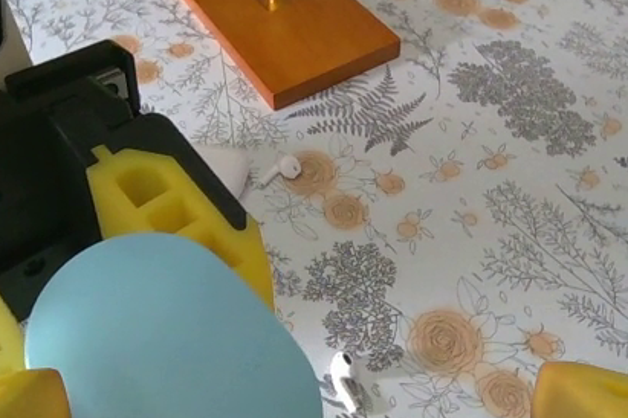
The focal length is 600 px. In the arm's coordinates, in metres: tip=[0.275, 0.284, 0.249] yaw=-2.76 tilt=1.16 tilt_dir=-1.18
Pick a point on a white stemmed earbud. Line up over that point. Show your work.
White stemmed earbud: at (341, 368)
Spot straight below the gripper: (302, 416)
Offset right in the image ≈ 0.019 m
Offset up in the image ≈ 0.097 m
Image right, in the arm's axes = (cos(yaw), sin(yaw)) = (cos(-2.76), sin(-2.76)) = (-0.928, -0.372)
Image up, in the arm's axes = (-sin(yaw), cos(yaw)) = (0.372, -0.928)
Move = offset right · image right + offset up · image up = 0.019 · (-0.928, -0.372) + 0.097 · (0.372, -0.928) = (0.018, -0.097) m
Target = tip + move = (0.275, 0.284) + (0.018, -0.097) = (0.293, 0.187) m
Distance to move = √(0.018² + (-0.097)²) = 0.099 m
Lined up already (within 0.02 m)? 0.099 ≥ 0.02, so no
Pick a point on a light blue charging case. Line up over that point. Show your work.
Light blue charging case: at (194, 401)
Spot straight below the gripper: (302, 416)
Offset right in the image ≈ -0.017 m
Offset up in the image ≈ 0.001 m
Image right, in the arm's axes = (cos(yaw), sin(yaw)) = (cos(-2.76), sin(-2.76)) = (-0.928, -0.372)
Image up, in the arm's axes = (-sin(yaw), cos(yaw)) = (0.372, -0.928)
Move = offset right · image right + offset up · image up = -0.017 · (-0.928, -0.372) + 0.001 · (0.372, -0.928) = (0.016, 0.005) m
Target = tip + move = (0.275, 0.284) + (0.016, 0.005) = (0.291, 0.289) m
Distance to move = √(0.016² + 0.005²) = 0.017 m
Lined up already (within 0.02 m)? 0.017 < 0.02, so yes
